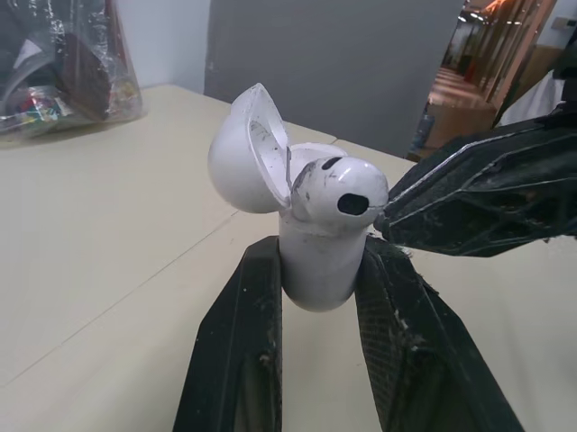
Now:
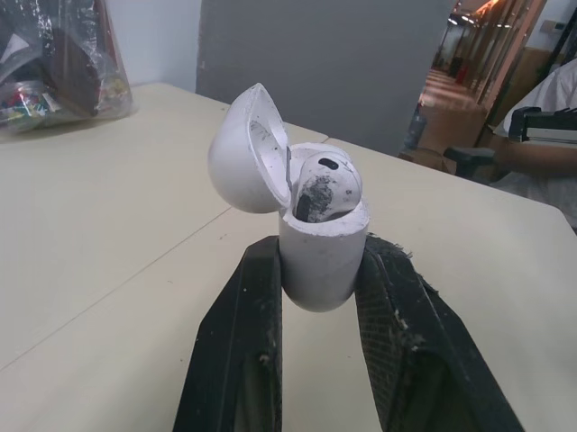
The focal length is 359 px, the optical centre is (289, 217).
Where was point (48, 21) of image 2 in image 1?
[60, 26]
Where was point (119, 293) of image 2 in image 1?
[131, 297]
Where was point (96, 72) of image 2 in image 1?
[107, 76]
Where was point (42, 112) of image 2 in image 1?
[55, 116]
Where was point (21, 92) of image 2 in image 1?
[34, 97]
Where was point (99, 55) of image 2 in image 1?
[110, 59]
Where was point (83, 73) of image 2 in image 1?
[94, 77]
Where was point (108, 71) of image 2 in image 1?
[119, 74]
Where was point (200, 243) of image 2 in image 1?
[210, 247]
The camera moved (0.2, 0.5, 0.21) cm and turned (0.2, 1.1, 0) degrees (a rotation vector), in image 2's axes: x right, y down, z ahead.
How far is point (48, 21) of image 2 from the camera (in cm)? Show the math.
In image 1: (60, 26)
Lens distortion: small
Without the rotation = (60, 26) rotated by (-0.2, -1.1, 0) degrees = (51, 25)
Shift in y = 25 − 21 = 4 px, too small to triangulate
Depth ≈ 43.5 cm
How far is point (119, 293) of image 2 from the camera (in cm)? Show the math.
In image 1: (131, 297)
Lens distortion: small
Without the rotation = (131, 297) rotated by (-0.2, -1.1, 0) degrees = (123, 299)
Shift in y = 299 − 293 = 6 px, too small to triangulate
Depth ≈ 25.9 cm
